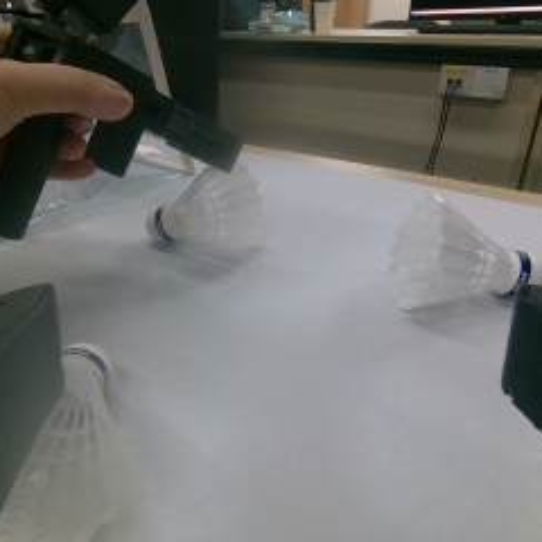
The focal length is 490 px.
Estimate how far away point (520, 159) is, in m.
1.338
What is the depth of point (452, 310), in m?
0.267
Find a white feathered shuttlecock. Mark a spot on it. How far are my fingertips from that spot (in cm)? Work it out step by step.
Where the fingertips would meet: at (277, 308), depth ≈ 11.2 cm
White feathered shuttlecock: at (213, 215), depth ≈ 31.4 cm
Ahead = object depth - fingertip depth = 31.4 - 11.2 = 20.2 cm
Right of the fingertips ≈ -2.5 cm
Down from the fingertips ≈ -4.4 cm
Distance = √(ahead² + right² + down²) = √(20.2² + (-2.5)² + (-4.4)²) = 20.8 cm
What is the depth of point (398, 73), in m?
1.448
